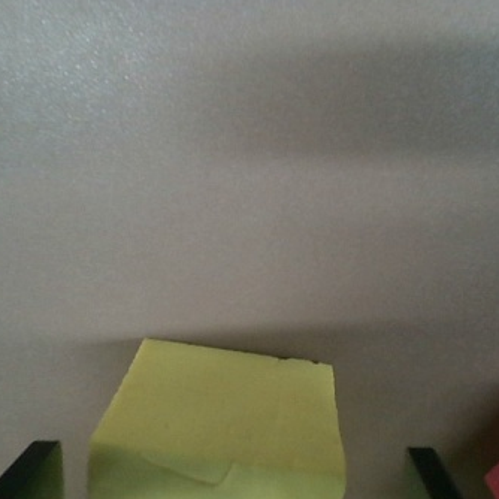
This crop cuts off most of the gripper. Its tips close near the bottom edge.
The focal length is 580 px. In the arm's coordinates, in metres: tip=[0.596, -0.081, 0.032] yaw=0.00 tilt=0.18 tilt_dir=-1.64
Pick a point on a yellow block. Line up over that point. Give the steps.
Yellow block: at (214, 475)
Spot straight below the gripper: (234, 476)
Gap right in the picture ≈ -0.003 m
Gap up in the picture ≈ 0.016 m
Picture right, in the arm's axes = (cos(yaw), sin(yaw)) = (cos(0.00), sin(0.00)) = (1.000, 0.000)
Picture up, in the arm's axes = (-sin(yaw), cos(yaw)) = (0.000, 1.000)
Move = gap right × picture right + gap up × picture up = -0.003 × (1.000, 0.000) + 0.016 × (0.000, 1.000) = (-0.003, 0.016) m
New position = tip + move = (0.596, -0.081) + (-0.003, 0.016) = (0.593, -0.065) m
Length of the move = √((-0.003)² + 0.016²) = 0.016 m
Lined up to begin with (within 0.02 m)? 0.016 < 0.02, so yes
